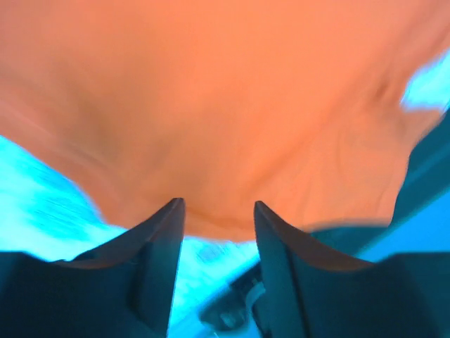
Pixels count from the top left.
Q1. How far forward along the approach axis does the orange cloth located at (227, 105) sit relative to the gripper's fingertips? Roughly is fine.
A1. Approximately 9 cm.

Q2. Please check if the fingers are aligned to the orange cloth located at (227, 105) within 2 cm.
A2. yes

